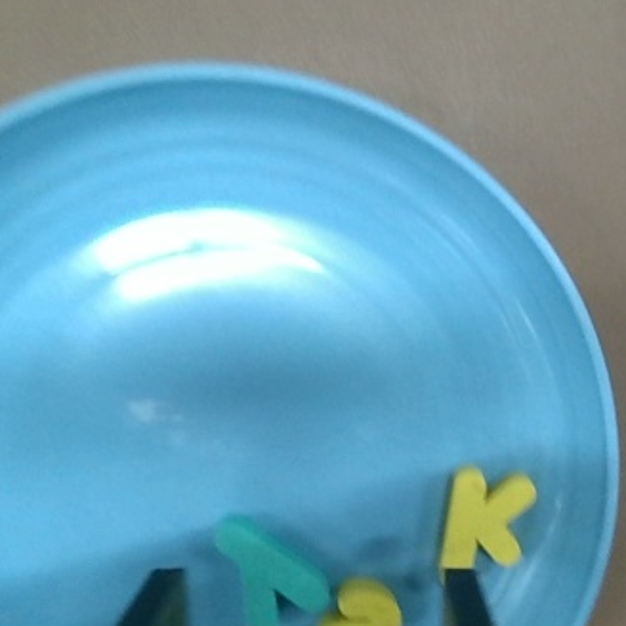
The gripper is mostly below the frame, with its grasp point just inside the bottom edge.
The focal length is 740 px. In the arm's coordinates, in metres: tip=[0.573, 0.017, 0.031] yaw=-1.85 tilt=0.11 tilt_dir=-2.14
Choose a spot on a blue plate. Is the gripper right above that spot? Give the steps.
Blue plate: at (29, 413)
Spot straight below the gripper: (307, 541)
Error right in the image ≈ -0.070 m
Error up in the image ≈ 0.038 m
Image right, in the arm's axes = (cos(yaw), sin(yaw)) = (cos(-1.85), sin(-1.85)) = (-0.276, -0.961)
Image up, in the arm's axes = (-sin(yaw), cos(yaw)) = (0.961, -0.276)
Move = error right · image right + error up · image up = -0.070 · (-0.276, -0.961) + 0.038 · (0.961, -0.276) = (0.056, 0.057) m
New position = tip + move = (0.573, 0.017) + (0.056, 0.057) = (0.629, 0.074) m
Length of the move = √(0.056² + 0.057²) = 0.080 m
Lined up (within 0.02 m)? 0.080 ≥ 0.02, so no
